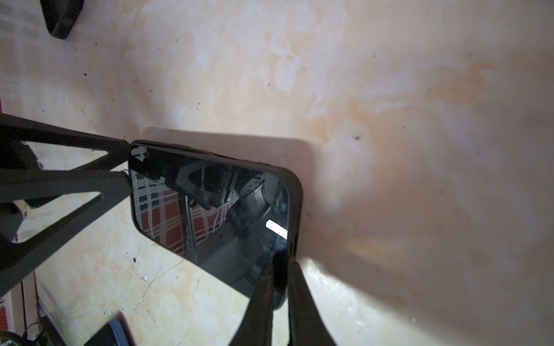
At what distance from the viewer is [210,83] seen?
0.125 meters

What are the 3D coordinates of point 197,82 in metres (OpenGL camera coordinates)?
(-0.056, 0.054, -0.130)

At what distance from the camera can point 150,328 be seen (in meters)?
0.198

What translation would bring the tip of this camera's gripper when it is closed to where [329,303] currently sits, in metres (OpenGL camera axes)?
(0.027, -0.018, -0.010)

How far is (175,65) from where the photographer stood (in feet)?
0.454

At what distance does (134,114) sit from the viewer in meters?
0.169

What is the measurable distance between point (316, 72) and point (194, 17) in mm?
93

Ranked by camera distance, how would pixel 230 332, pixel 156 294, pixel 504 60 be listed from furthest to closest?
pixel 156 294 > pixel 230 332 > pixel 504 60

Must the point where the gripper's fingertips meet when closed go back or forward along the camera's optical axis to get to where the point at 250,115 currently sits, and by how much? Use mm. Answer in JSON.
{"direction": "forward", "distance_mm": 19}

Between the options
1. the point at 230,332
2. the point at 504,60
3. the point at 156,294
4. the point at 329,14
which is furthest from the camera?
the point at 156,294

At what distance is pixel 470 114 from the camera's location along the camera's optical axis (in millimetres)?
71

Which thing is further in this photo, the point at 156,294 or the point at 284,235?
the point at 156,294

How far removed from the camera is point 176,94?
5.55 inches

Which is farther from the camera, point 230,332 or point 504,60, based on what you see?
point 230,332

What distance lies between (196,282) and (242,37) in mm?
169

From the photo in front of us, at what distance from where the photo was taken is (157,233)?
0.146 meters

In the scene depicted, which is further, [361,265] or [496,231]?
[361,265]

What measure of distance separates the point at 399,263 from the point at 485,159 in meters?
0.050

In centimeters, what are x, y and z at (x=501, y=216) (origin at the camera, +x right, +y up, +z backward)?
(8.0, -1.6, -7.0)

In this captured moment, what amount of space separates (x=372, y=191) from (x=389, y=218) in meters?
0.013

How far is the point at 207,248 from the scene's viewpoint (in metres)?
0.122

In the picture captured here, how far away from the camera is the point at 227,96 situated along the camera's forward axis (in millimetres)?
119

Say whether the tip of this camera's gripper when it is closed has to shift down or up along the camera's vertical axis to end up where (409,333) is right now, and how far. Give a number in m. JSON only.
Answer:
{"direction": "down", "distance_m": 0.020}

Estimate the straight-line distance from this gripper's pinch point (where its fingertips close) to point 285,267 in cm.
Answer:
0.6

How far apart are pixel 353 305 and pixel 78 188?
162 mm

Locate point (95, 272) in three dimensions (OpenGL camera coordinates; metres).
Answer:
(-0.239, -0.126, -0.249)

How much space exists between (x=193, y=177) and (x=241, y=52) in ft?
0.247
